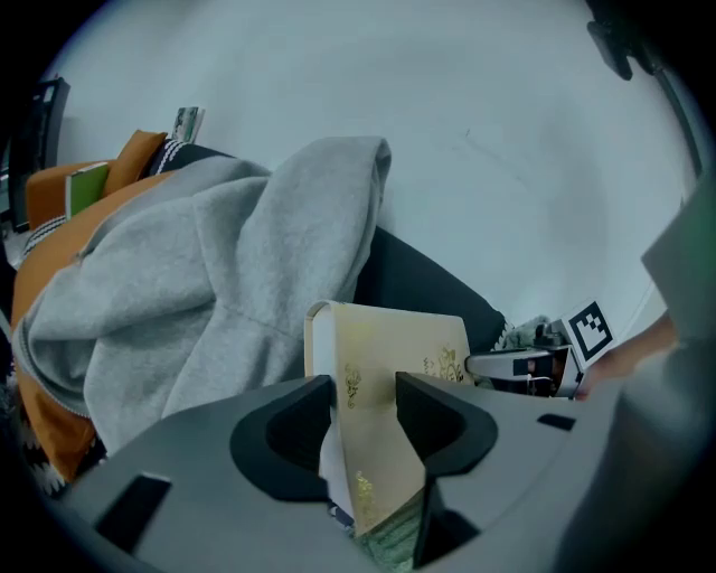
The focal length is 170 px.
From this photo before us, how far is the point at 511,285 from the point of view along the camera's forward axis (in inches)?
13.59

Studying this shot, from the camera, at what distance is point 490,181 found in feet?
0.95

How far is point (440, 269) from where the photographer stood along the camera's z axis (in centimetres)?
34.0

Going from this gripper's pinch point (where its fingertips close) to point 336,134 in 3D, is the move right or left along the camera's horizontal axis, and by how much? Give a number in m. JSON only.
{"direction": "left", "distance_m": 0.068}

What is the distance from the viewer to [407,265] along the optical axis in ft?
1.08

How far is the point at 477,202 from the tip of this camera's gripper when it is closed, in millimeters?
397

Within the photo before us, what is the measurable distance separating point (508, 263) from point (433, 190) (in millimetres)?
251

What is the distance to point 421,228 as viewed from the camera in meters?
0.35

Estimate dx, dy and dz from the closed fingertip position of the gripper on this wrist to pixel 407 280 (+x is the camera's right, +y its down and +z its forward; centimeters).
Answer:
(8.2, -7.1, 21.4)

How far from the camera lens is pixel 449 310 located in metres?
0.32

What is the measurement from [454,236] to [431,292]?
0.467 feet

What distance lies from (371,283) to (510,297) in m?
0.36

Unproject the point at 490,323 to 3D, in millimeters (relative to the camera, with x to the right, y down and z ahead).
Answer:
(288, 78, 321)

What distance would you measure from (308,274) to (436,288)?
10.52 inches

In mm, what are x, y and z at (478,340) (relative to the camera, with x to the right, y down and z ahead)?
(247, 110, 309)

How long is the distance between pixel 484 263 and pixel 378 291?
0.878 feet

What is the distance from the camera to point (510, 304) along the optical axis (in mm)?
353

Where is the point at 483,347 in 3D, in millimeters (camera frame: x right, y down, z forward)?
(260, 125, 304)

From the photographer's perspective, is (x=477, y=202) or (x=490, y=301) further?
(x=490, y=301)

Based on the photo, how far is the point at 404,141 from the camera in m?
0.30

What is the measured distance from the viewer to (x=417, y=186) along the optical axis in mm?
321

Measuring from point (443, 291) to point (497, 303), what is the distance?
17.6 centimetres
